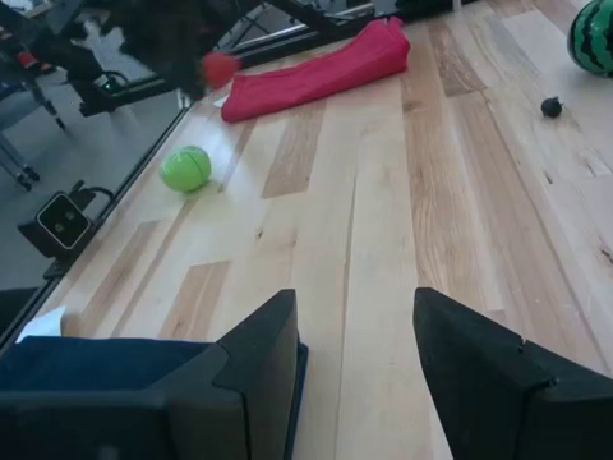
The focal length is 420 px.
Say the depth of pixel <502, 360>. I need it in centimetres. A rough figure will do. 7 centimetres
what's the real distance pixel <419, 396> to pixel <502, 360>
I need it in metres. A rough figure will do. 0.14 metres
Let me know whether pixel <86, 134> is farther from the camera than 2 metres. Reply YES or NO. YES
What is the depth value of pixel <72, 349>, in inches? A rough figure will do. 11 inches
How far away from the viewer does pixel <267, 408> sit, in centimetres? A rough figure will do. 7 centimetres
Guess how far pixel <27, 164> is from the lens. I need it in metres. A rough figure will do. 3.18 metres
